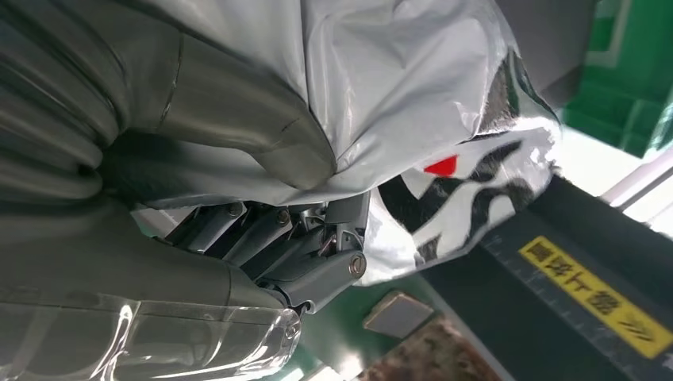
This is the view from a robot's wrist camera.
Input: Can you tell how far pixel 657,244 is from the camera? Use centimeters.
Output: 16.0 cm
